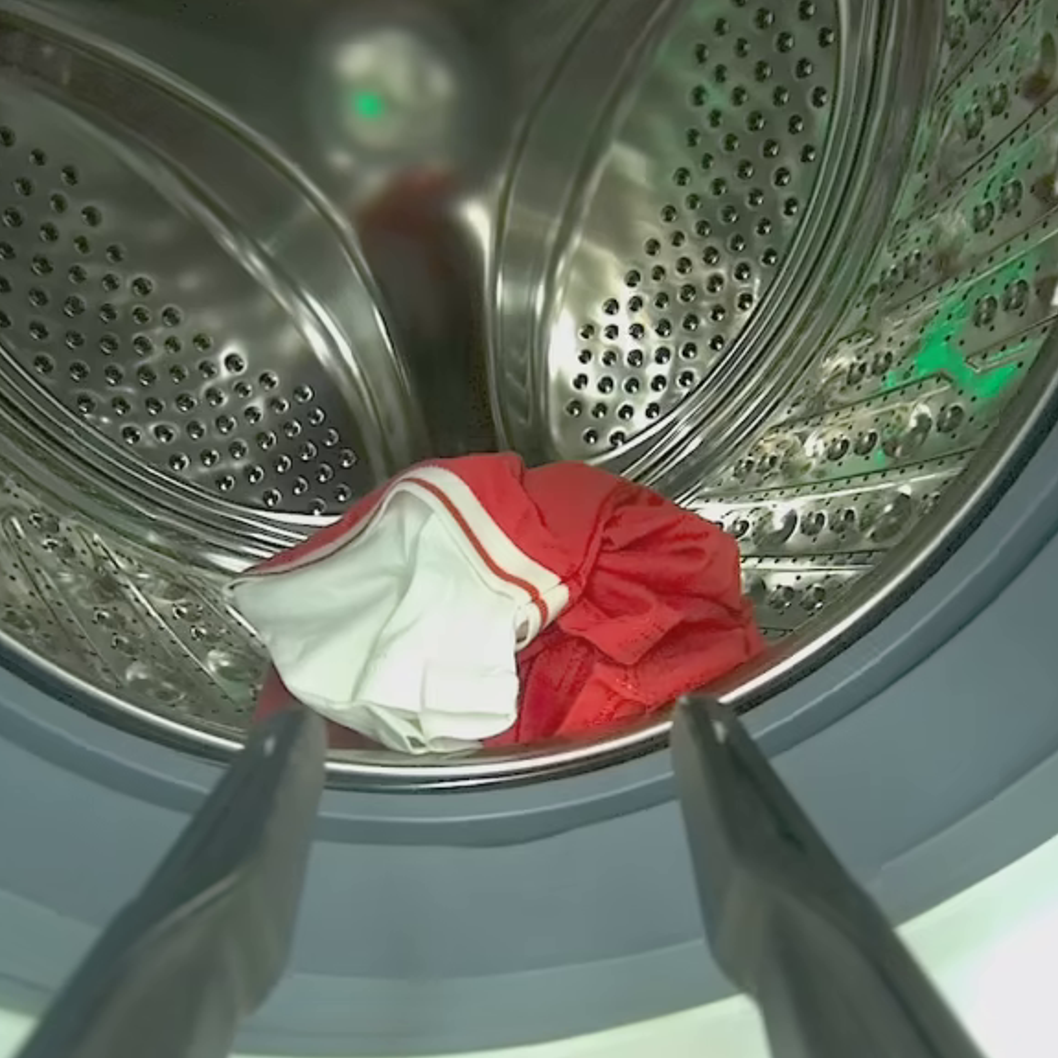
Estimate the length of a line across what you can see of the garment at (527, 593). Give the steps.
Actual size ≈ 15.5 cm
Edges: (261, 638), (736, 559)
Size in pixels = sqrt((736 - 261)^2 + (638 - 559)^2) = 482 px
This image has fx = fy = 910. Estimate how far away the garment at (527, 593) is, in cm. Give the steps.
Depth = focal length * actual size / size in pixels = 910 * 15.5 / 482 = 29.3 cm
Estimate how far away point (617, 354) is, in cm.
47.3
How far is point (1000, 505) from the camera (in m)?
0.22
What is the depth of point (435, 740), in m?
0.27
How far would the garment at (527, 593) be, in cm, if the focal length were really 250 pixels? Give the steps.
Depth = focal length * actual size / size in pixels = 250 * 15.5 / 482 = 8.0 cm
